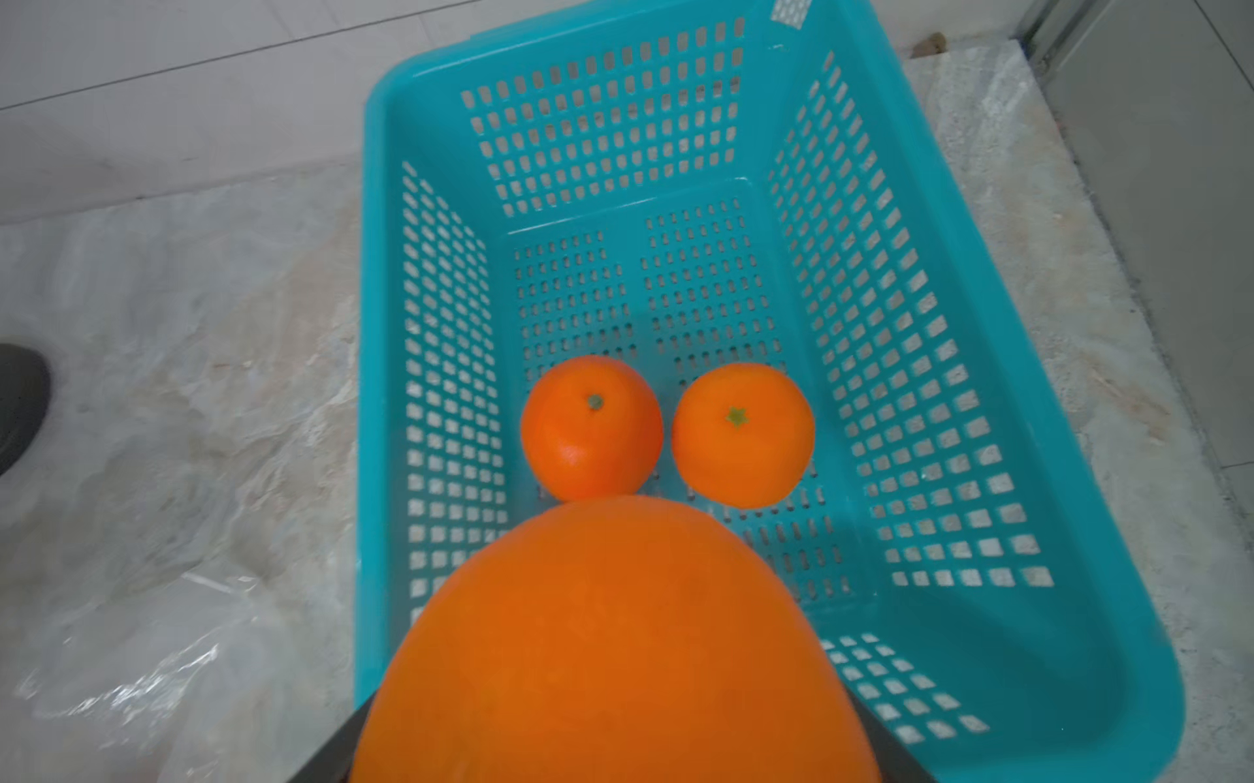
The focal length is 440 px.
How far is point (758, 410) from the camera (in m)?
0.216
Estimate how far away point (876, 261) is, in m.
0.213
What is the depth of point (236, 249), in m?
0.387
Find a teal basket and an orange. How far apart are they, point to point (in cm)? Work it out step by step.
Teal basket: at (659, 183), depth ~ 32.3 cm
Orange: at (742, 430), depth ~ 21.4 cm
Offset across the image ~ 16.6 cm
Depth offset = 32.3 - 21.4 = 10.9 cm
Distance = sqrt(offset across the image**2 + depth offset**2) = sqrt(16.6**2 + 10.9**2) = 19.9 cm
